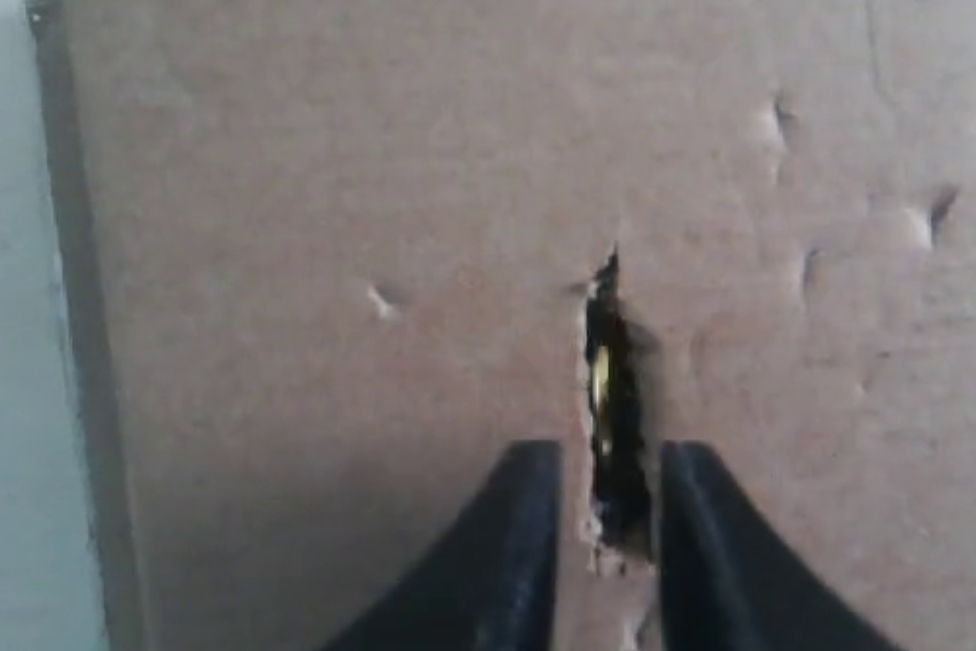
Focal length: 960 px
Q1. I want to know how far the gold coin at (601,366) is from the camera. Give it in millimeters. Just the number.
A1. 138

